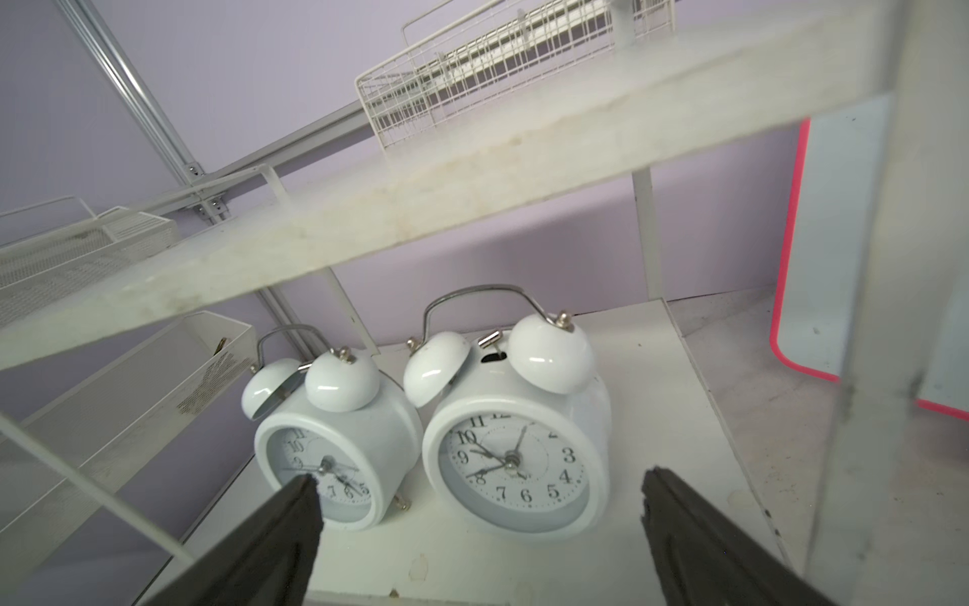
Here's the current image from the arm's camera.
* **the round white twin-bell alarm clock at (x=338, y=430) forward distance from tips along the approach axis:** 5.8 cm
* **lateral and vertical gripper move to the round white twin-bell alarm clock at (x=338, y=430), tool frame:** 7.0 cm to the left / 4.1 cm down
